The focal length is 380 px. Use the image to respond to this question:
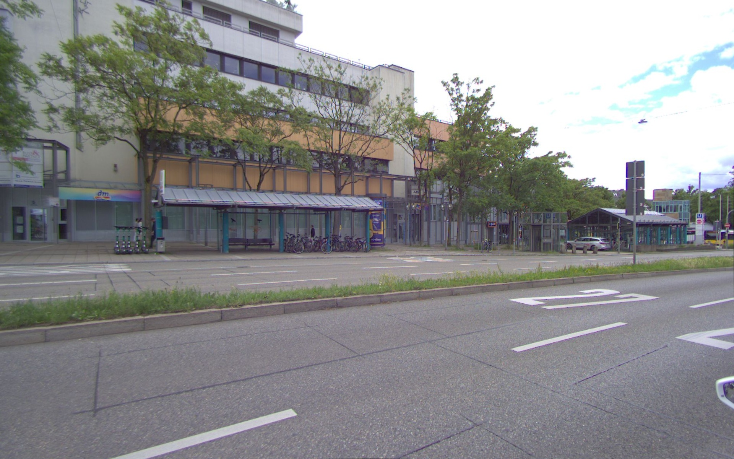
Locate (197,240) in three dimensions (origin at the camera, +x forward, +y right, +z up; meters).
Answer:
(26.85, -12.31, -0.55)

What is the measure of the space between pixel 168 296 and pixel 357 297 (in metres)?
3.09

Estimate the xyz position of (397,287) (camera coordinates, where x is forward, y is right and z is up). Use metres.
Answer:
(7.84, 0.57, -1.11)

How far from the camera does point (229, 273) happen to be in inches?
471

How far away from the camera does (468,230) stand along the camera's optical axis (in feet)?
138

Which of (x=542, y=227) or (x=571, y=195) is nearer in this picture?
(x=542, y=227)

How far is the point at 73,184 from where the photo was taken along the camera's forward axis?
80.9 ft

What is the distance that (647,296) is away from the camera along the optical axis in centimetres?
882

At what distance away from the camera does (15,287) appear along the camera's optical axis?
27.8ft

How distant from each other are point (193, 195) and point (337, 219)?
60.0 ft

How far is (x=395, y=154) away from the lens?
42107 millimetres

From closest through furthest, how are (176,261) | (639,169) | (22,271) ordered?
(22,271), (639,169), (176,261)

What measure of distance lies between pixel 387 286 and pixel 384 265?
8.19 metres

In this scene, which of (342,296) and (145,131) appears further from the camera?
(145,131)

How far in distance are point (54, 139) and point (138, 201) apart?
6068 millimetres

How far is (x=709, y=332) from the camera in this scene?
578 centimetres

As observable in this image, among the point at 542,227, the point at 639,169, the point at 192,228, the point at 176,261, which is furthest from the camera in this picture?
the point at 542,227

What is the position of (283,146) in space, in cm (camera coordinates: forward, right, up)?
(2238, -516, 491)

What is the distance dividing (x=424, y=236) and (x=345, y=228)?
10.9 m

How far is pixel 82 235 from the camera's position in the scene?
25.0m

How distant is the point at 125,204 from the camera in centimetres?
2649

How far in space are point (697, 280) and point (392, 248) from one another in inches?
714

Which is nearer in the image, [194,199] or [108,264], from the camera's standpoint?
[108,264]
